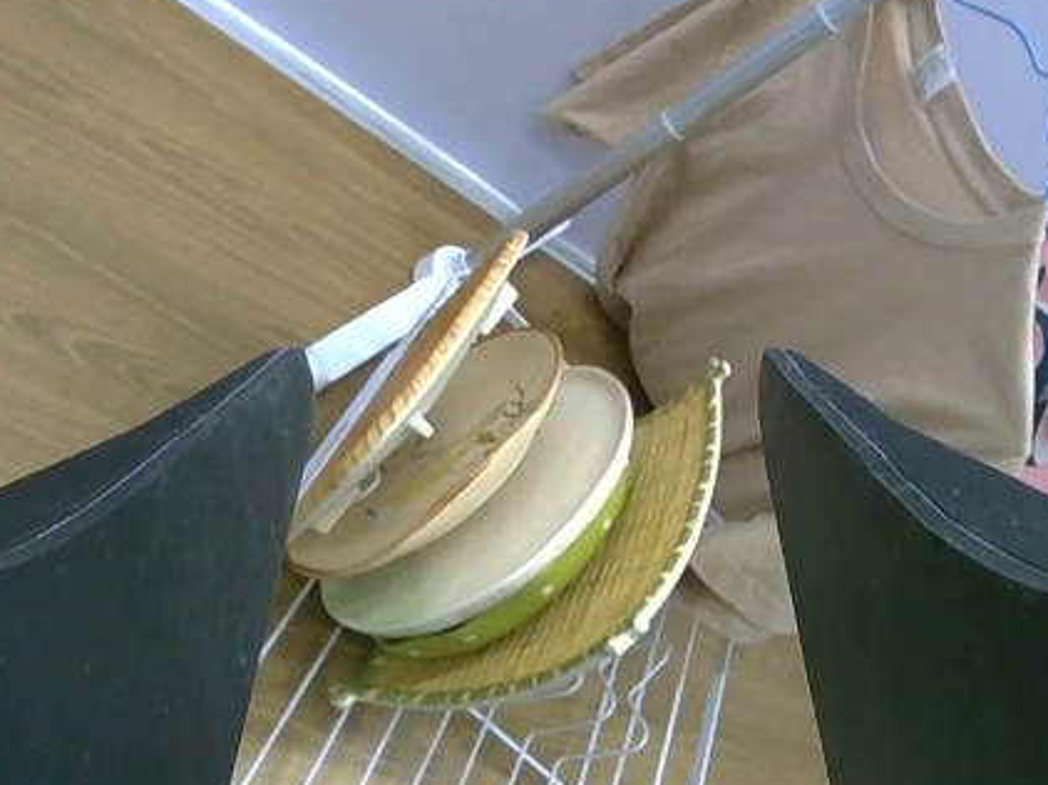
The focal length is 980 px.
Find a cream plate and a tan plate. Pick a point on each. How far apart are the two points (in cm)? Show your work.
Cream plate: pixel (535, 515), depth ≈ 50.7 cm
Tan plate: pixel (443, 475), depth ≈ 53.0 cm
Offset across the image ≈ 5.3 cm
Depth offset = 53.0 - 50.7 = 2.3 cm
Distance = √(offset across the image² + depth offset²) = √(5.3² + 2.3²) = 5.8 cm
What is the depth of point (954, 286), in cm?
57.8
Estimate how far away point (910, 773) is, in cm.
8.7
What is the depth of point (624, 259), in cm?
87.8
